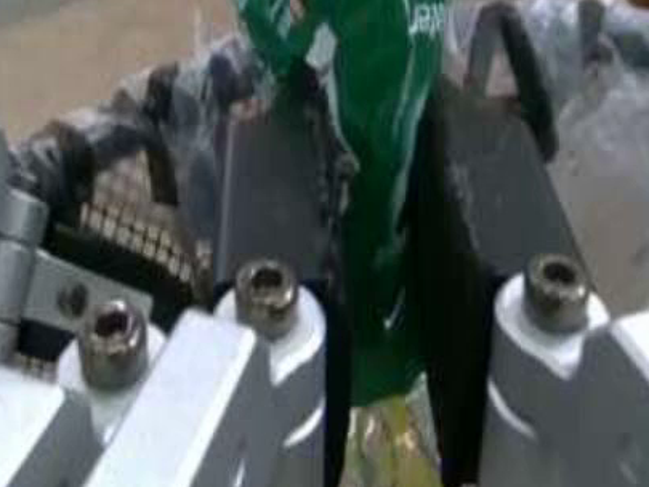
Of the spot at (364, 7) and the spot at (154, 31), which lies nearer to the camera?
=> Should be the spot at (364, 7).
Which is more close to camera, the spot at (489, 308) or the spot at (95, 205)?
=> The spot at (489, 308) is closest.
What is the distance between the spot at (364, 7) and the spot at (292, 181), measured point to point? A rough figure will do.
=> Somewhere around 1 inch.
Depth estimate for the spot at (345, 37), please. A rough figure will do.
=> Estimated at 4 inches.
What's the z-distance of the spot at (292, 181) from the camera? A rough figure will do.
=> About 4 inches from the camera.
